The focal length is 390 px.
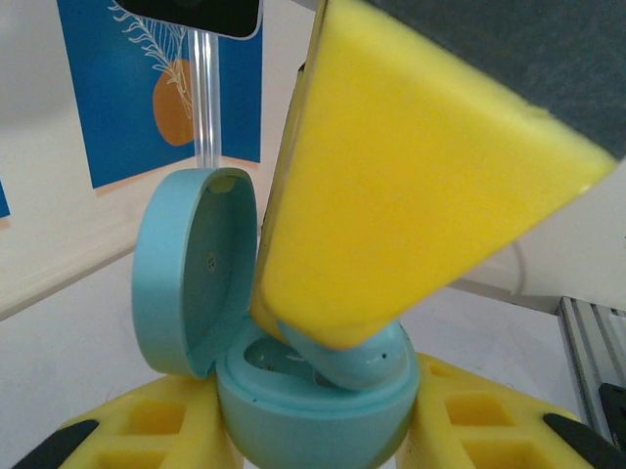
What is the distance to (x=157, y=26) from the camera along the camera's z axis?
66.1 centimetres

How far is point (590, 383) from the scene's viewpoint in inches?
18.72

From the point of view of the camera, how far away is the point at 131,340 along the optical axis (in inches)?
19.32

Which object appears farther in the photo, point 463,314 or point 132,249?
point 132,249

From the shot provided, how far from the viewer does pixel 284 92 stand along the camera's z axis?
2.412 ft

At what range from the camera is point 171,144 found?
0.756m

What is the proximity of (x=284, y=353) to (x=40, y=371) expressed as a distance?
1.629 ft

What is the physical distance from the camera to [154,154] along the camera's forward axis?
0.719 m

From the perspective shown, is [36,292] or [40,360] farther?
[36,292]

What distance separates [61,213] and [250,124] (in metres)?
0.383

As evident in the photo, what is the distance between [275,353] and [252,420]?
0.52 inches

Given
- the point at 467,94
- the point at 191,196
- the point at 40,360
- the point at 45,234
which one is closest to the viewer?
the point at 467,94

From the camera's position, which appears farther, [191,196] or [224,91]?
[224,91]

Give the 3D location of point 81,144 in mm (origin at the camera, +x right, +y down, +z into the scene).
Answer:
(-354, -135, 580)

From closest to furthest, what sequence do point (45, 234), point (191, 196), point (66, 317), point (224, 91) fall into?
point (191, 196)
point (66, 317)
point (45, 234)
point (224, 91)

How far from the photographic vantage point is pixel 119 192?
66.6 cm

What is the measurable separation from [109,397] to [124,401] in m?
0.419

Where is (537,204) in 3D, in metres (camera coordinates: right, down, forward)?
(0.022, -0.003, 0.037)

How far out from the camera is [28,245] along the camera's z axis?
0.541 metres

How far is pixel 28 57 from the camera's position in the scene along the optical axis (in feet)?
1.605

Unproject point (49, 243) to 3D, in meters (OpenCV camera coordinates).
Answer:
(-0.394, 0.017, 0.567)

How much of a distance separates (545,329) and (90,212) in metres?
0.735

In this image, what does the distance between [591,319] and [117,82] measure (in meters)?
0.847
